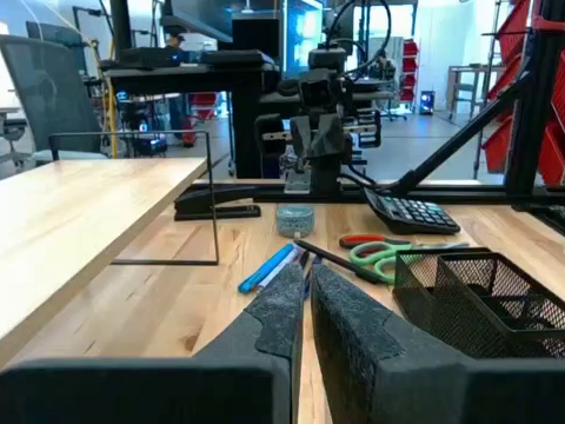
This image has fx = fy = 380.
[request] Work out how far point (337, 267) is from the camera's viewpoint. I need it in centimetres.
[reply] roughly 50.5 centimetres
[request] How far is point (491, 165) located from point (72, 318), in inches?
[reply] roughly 108.1 inches
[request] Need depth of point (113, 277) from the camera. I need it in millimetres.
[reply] roughly 495 millimetres
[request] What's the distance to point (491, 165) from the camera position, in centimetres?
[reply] roughly 257.6 centimetres
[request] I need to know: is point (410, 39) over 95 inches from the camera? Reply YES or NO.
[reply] YES
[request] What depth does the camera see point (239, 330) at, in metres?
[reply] roughly 0.066 metres
